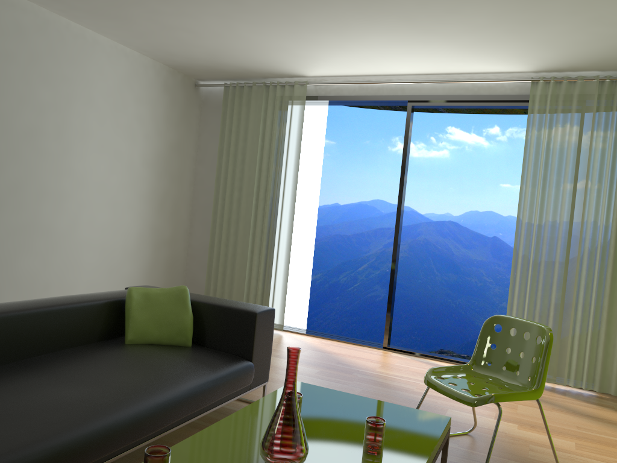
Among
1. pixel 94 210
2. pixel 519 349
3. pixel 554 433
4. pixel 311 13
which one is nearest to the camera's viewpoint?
pixel 519 349

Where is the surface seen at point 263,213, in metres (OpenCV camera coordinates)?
(-0.48, -0.19, 5.66)

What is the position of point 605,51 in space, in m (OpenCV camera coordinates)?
(2.19, -1.32, 3.93)

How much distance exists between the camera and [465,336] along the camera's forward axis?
1087 centimetres

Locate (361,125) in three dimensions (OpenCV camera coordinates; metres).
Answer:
(1.12, -2.26, 11.36)

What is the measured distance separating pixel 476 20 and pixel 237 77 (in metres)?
2.85

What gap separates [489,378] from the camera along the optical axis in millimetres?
2954

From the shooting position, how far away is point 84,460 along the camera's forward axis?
1.95m

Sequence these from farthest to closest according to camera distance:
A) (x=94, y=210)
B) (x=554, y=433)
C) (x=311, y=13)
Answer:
(x=94, y=210)
(x=311, y=13)
(x=554, y=433)

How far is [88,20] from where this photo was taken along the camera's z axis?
14.4 ft

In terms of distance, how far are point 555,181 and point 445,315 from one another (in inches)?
272

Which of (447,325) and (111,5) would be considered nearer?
(111,5)

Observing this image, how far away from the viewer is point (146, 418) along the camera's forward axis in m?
2.23

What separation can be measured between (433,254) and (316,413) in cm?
915

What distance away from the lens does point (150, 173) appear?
549 centimetres

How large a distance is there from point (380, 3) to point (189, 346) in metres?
2.48

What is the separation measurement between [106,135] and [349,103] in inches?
94.6

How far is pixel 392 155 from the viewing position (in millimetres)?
11327

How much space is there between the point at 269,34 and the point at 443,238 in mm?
7660

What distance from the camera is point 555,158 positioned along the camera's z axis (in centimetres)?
450

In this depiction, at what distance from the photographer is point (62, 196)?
4519 millimetres

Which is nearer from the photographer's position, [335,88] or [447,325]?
[335,88]

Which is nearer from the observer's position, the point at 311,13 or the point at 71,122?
the point at 311,13
